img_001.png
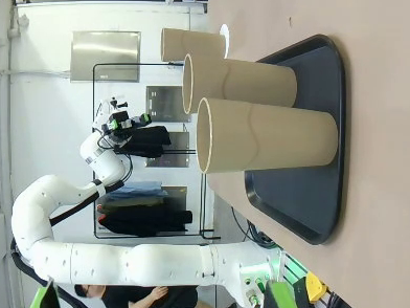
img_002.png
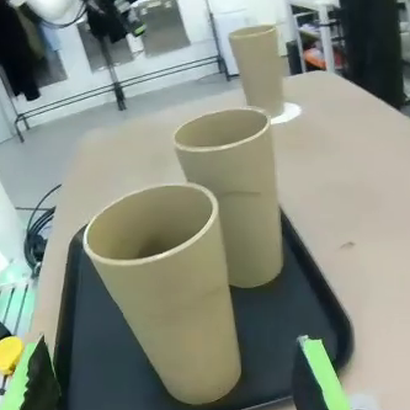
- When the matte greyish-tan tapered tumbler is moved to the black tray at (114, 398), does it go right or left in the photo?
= left
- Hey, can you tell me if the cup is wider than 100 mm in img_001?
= No
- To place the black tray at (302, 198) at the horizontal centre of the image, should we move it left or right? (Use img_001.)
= left
